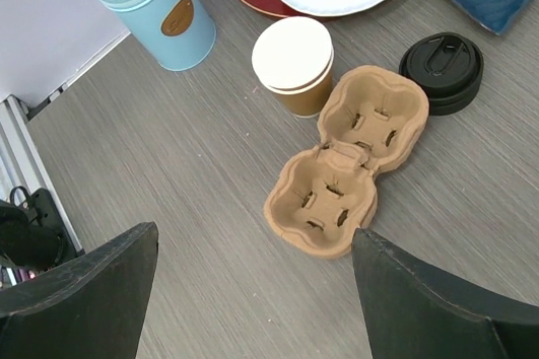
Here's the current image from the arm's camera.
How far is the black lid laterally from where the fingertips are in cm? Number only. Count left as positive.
-20.6
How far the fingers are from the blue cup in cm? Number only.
43.7
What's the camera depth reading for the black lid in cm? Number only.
43.8
